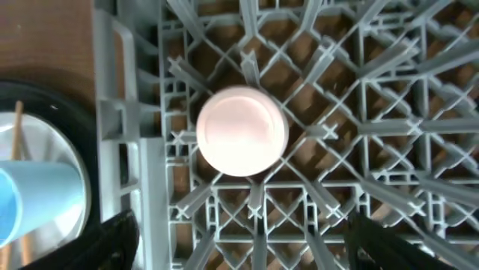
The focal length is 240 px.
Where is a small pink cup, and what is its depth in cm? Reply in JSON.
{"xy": [242, 124], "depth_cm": 15.3}
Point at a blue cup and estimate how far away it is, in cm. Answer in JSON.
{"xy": [40, 184], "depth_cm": 22.0}
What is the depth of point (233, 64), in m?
0.248
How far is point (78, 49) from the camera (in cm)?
29.0
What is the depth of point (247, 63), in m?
0.173
